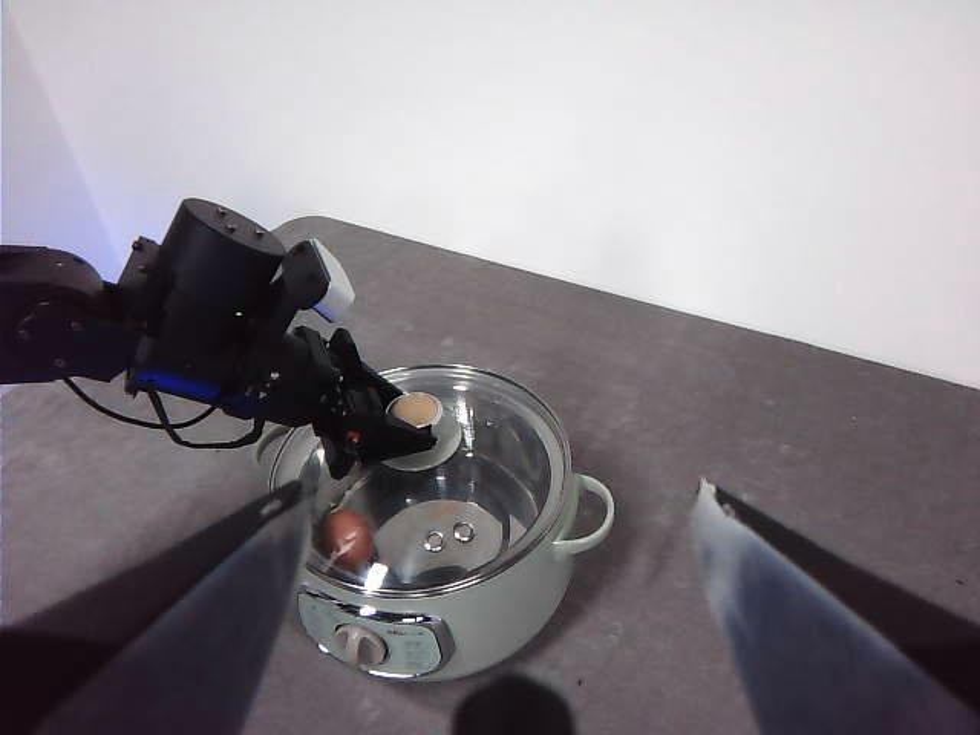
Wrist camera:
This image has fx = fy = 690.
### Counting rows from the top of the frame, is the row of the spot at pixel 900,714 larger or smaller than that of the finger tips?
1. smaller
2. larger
2.

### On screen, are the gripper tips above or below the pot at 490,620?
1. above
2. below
1.

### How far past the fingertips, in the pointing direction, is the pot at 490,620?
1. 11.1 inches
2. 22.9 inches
1.

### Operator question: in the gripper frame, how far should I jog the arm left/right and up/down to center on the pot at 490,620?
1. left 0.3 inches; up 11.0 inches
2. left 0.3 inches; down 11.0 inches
2.

